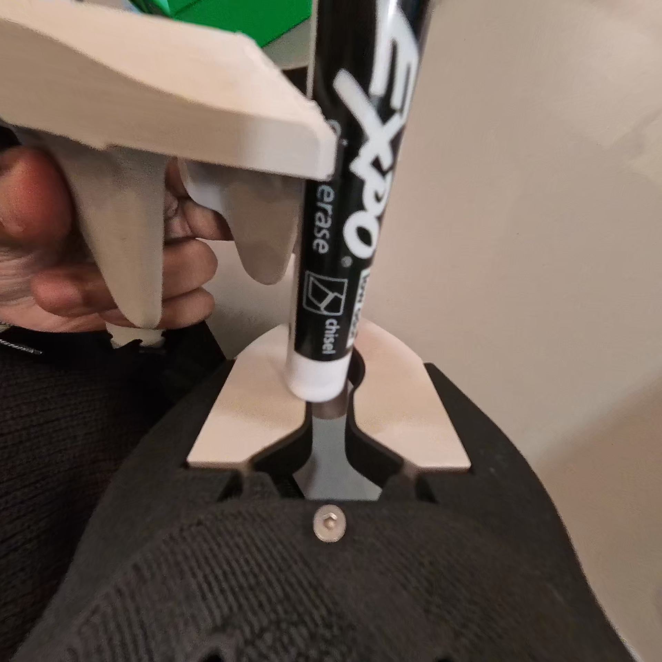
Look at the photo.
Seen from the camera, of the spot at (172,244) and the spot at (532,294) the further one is the spot at (532,294).
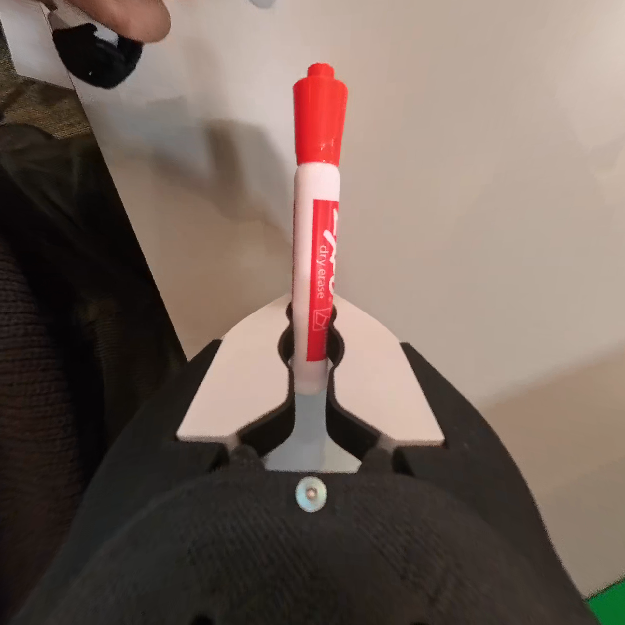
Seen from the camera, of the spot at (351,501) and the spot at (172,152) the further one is the spot at (172,152).
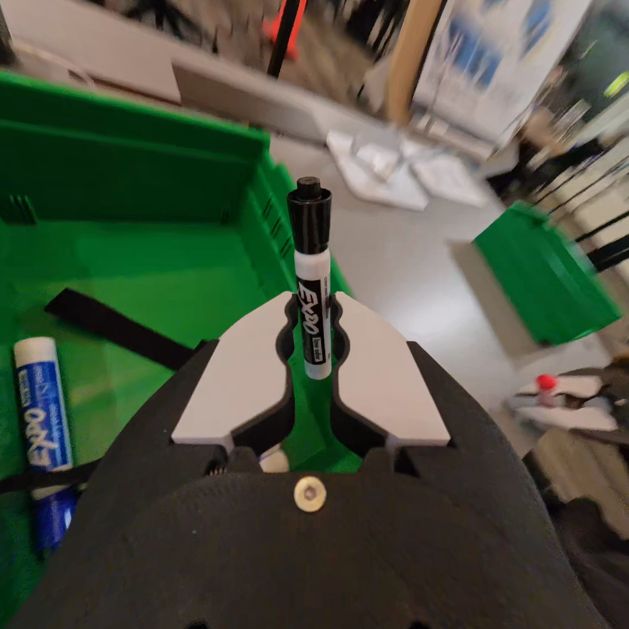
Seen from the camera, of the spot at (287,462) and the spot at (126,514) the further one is the spot at (287,462).
